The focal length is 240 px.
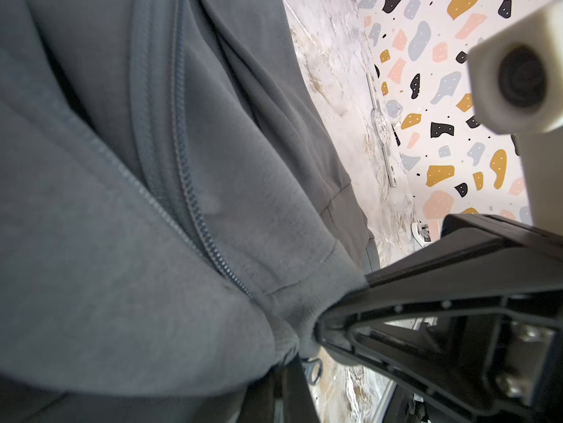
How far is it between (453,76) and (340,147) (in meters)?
0.37

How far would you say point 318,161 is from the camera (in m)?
0.22

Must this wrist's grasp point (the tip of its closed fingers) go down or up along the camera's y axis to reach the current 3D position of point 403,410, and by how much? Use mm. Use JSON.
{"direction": "down", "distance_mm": 150}

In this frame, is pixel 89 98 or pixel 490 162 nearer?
pixel 89 98

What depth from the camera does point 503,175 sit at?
1.506 ft

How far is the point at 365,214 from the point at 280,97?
191mm

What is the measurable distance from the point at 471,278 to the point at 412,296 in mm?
19

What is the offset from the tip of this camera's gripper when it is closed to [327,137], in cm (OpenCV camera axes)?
(5.0, -12.5, 15.4)

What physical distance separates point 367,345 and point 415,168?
54.0 centimetres

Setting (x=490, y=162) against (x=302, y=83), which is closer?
(x=302, y=83)

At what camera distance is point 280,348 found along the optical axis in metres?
0.08

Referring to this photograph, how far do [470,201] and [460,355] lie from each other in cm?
51.7

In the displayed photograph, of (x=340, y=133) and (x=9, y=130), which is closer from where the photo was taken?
(x=9, y=130)

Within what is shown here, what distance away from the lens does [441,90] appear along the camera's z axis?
0.51m

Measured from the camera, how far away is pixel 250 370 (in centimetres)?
7.1

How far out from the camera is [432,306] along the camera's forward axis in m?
0.08

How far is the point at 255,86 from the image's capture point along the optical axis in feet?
0.56

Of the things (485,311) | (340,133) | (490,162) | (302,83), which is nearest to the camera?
(485,311)

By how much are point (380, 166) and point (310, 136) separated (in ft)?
0.74

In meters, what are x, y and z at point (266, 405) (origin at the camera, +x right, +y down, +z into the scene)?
(-0.004, 0.049, 0.061)

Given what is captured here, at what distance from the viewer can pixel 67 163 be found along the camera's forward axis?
0.06 meters

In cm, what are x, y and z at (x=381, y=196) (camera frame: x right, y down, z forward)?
(15.4, -2.0, 37.2)

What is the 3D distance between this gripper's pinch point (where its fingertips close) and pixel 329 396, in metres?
0.13

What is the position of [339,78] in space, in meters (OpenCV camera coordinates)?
(0.084, -0.181, 0.356)

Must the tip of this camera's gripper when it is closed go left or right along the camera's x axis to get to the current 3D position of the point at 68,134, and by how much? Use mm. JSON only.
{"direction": "left", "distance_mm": 49}

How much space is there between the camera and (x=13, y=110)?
0.05 metres

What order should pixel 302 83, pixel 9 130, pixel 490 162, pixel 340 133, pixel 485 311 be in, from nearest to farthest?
pixel 9 130
pixel 485 311
pixel 302 83
pixel 340 133
pixel 490 162
